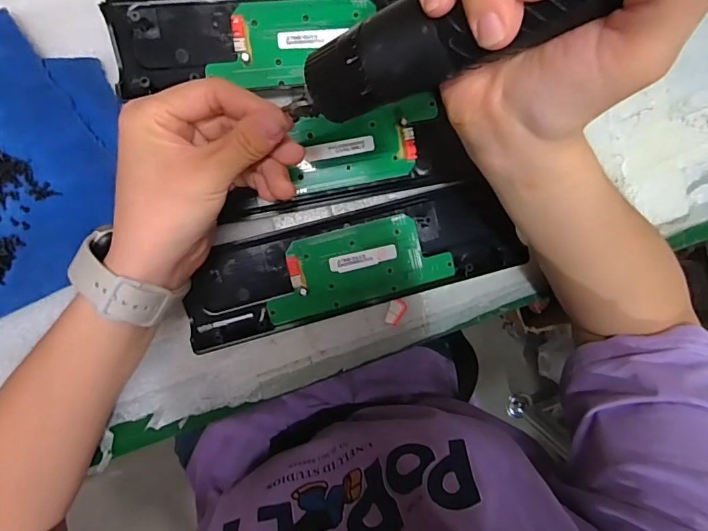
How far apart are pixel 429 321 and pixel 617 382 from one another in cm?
13.1

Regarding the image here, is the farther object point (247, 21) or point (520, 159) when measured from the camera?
point (247, 21)

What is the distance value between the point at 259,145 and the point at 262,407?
0.286m

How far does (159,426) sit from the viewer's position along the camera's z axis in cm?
33.6

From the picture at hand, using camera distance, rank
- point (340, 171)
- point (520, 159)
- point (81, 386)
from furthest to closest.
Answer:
1. point (340, 171)
2. point (81, 386)
3. point (520, 159)

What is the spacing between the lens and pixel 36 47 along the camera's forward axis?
0.946 ft

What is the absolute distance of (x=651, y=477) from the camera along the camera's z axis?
23.5 centimetres

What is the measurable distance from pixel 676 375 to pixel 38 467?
37.8 cm

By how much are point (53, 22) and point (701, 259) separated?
60.2 centimetres

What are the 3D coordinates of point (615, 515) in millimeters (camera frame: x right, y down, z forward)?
(134, 128, 232)

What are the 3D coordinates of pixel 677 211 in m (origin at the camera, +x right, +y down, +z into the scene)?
(0.264, -0.044, 0.370)

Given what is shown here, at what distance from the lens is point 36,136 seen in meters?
0.292

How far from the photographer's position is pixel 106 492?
1.065m

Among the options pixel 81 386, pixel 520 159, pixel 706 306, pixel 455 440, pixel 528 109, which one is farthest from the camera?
pixel 706 306

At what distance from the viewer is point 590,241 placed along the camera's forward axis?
25.2 centimetres

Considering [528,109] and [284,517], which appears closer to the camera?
[528,109]

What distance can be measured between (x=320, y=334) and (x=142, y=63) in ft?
0.724

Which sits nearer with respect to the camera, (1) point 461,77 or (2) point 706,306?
(1) point 461,77

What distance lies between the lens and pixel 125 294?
23.1 centimetres

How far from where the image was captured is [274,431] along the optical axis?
41.9 centimetres

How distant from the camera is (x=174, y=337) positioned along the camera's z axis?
0.323m

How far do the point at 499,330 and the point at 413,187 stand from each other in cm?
95.4

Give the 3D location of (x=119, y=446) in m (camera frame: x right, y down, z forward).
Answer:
(-0.174, 0.135, 0.337)
